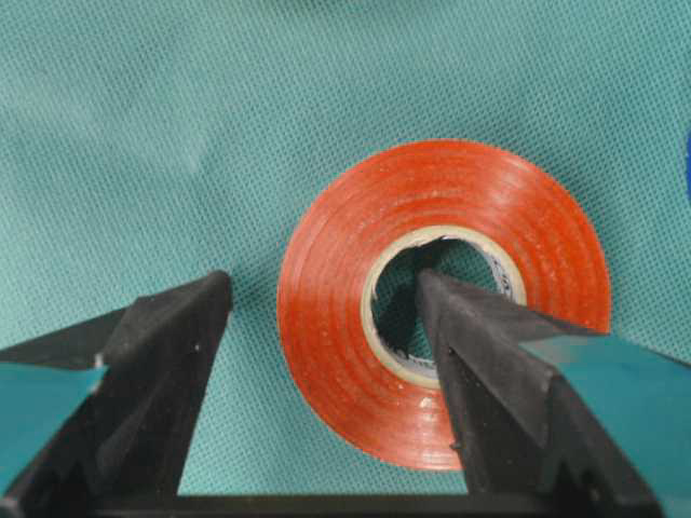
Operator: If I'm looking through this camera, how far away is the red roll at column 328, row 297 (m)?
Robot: around 0.155 meters
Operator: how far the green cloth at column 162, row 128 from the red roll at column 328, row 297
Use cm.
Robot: around 5.9 centimeters
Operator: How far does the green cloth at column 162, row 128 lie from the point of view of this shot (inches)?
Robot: around 6.7 inches
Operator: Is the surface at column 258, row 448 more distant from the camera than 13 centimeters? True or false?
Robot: true
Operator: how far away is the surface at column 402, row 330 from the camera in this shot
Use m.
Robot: around 0.172 meters
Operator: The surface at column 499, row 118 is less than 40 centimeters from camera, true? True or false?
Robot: true
